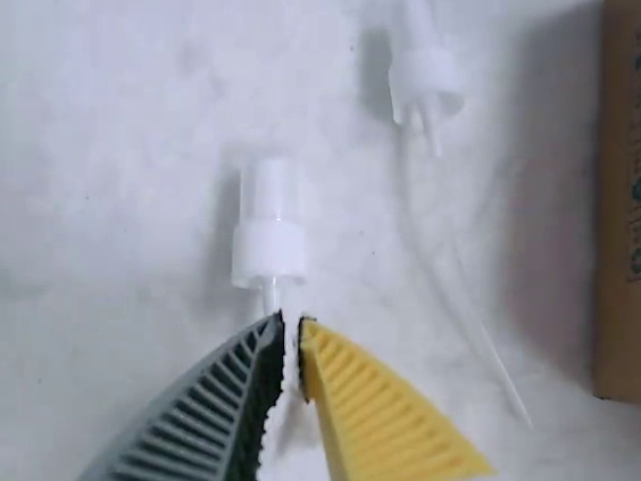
Operator: What is the depth value of the white tabletop @ 100,149?
A. 0.101 meters
B. 0.059 meters
C. 0.171 meters
Robot: C
Operator: I need the actual distance from the white tabletop @ 100,149 to the surface at 116,374, not the on-screen one.
A. 0.044 meters
B. 0.073 meters
C. 0.122 meters
D. 0.026 meters
Robot: B
Operator: What's nearer the camera in this picture, the surface at 116,374 or the surface at 471,31?
A. the surface at 471,31
B. the surface at 116,374
Robot: B
Operator: How far is the surface at 519,107 located from the surface at 577,121?
A. 0.022 meters
B. 0.047 meters
Robot: A
